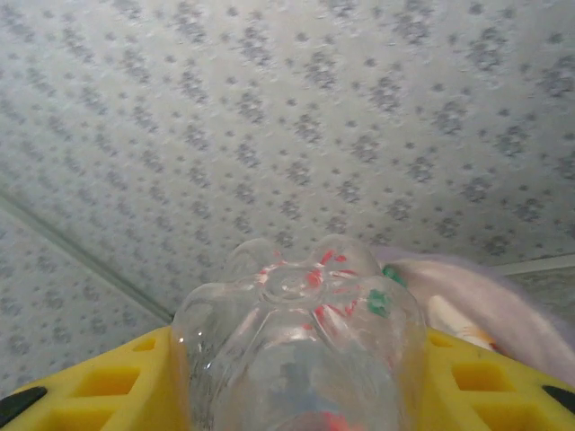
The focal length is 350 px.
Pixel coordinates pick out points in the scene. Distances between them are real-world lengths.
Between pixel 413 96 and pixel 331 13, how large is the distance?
0.14m

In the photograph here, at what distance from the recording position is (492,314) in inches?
11.59

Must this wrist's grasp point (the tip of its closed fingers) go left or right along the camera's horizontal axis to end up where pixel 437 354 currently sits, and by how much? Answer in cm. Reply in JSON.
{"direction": "right", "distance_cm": 3.0}

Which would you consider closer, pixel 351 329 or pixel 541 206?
pixel 351 329

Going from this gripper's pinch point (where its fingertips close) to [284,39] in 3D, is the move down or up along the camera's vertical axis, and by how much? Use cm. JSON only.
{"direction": "up", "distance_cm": 24.7}

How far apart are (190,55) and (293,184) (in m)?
0.24

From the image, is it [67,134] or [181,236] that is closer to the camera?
[67,134]

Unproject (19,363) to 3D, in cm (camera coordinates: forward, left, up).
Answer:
(75.0, 58.1, -31.8)

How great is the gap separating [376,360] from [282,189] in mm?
530

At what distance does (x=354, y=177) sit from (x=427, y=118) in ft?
0.45

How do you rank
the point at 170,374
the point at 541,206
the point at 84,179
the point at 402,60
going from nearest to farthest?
the point at 170,374
the point at 402,60
the point at 541,206
the point at 84,179

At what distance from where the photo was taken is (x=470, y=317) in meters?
0.31

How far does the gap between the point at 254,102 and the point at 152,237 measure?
0.45 m

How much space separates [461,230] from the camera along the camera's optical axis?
1.873 ft

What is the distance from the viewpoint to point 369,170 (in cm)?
52.8

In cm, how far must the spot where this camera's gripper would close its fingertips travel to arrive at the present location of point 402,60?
40.3

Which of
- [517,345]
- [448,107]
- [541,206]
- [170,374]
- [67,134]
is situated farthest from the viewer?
[67,134]

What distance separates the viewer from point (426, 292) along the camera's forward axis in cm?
31.6

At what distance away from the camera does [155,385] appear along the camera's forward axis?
0.07 m

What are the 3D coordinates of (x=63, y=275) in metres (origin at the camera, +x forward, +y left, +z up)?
(0.862, 0.559, -0.147)

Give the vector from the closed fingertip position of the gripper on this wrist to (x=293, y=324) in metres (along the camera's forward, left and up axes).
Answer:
(-0.011, 0.000, 0.010)

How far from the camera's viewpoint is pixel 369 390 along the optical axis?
71 mm

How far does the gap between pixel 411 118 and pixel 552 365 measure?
0.32 meters

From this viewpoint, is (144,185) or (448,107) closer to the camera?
(448,107)

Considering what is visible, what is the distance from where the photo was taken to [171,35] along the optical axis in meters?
0.45

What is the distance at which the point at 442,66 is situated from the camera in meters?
0.40

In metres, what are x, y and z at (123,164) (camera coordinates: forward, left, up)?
(0.644, 0.305, 0.095)
